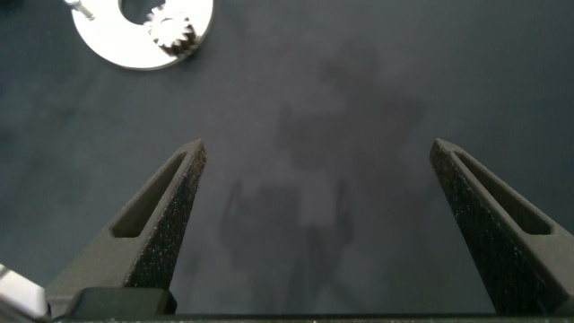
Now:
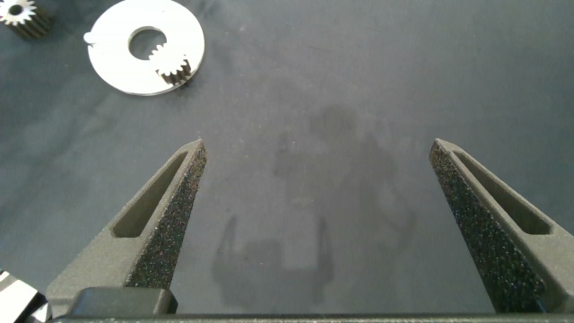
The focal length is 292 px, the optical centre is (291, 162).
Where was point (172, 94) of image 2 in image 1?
[177, 68]
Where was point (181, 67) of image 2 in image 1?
[185, 36]
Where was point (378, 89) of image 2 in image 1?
[425, 58]
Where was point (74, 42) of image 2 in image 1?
[55, 3]
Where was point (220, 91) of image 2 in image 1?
[233, 64]
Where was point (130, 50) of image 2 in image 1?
[122, 11]
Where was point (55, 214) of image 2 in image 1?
[55, 212]
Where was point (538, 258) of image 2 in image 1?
on the gripper
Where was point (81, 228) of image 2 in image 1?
[85, 227]
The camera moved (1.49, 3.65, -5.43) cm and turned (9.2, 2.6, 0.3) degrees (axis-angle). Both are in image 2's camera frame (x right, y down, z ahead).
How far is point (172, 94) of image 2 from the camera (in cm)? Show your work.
Same point in image 1: (177, 68)
Lens distortion: small
With the camera's turn undone = (177, 68) rotated by (-9.2, -2.6, -0.3) degrees = (166, 117)
Shift in y = 117 - 94 = 23 px
Pixels from centre = 117 - 162 = -45 px
Depth = (focal length × move down - pixels from centre × move ahead) / shift = (292 × 3.65 - (-45) × (-5.43)) / 23 = (1065.8 - 244.35) / 23 = 821.45 / 23 = 35.7 cm
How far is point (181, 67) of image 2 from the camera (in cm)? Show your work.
Same point in image 1: (185, 36)
Lens distortion: small
With the camera's turn undone = (185, 36) rotated by (-9.2, -2.6, -0.3) degrees = (175, 87)
Shift in y = 87 - 67 = 20 px
Pixels from centre = 87 - 162 = -75 px
Depth = (focal length × move down - pixels from centre × move ahead) / shift = (292 × 3.65 - (-75) × (-5.43)) / 20 = (1065.8 - 407.25) / 20 = 658.55 / 20 = 32.9 cm
